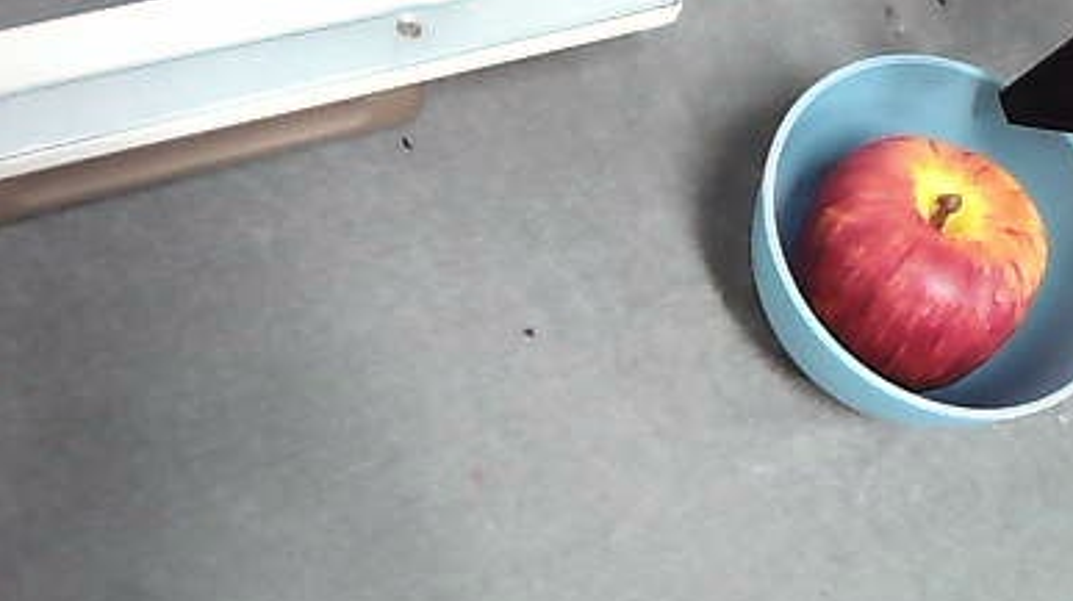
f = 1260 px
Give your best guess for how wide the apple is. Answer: 2.8in
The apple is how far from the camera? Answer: 14.4in
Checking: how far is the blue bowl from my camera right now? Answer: 15.8in
